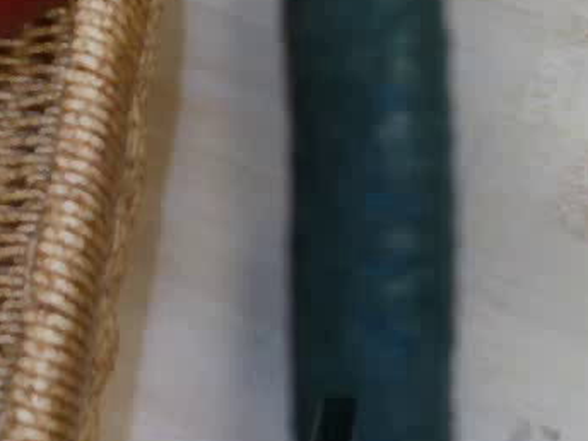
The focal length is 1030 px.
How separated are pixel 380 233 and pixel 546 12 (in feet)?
0.302

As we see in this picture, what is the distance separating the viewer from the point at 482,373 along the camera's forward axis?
24.1cm

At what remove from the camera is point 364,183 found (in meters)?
0.216

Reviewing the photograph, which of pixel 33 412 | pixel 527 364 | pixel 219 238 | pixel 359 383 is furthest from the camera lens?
pixel 219 238

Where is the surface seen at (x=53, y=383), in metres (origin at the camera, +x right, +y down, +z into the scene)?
(-0.040, 0.028, 0.179)

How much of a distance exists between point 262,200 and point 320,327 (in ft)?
0.209

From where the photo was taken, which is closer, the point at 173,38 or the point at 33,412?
the point at 33,412

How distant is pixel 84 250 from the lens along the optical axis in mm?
187

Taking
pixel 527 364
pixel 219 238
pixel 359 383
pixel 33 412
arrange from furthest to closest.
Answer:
pixel 219 238
pixel 527 364
pixel 359 383
pixel 33 412

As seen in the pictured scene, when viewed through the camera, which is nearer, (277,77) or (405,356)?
(405,356)

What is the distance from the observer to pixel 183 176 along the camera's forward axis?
0.275 metres

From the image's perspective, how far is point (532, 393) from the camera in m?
0.237

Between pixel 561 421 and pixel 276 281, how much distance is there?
0.255 ft

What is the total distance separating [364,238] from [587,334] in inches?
2.57

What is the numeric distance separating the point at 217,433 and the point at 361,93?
0.090 m

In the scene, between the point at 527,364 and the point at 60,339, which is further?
the point at 527,364

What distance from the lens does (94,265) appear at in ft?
0.626

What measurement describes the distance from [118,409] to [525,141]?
4.76 inches

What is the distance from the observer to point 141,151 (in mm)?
243

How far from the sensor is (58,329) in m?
0.181

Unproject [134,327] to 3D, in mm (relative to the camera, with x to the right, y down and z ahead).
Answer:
(-40, 27, 265)

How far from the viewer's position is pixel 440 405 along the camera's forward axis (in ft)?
0.674

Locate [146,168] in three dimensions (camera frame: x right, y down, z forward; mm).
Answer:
(-38, -14, 276)
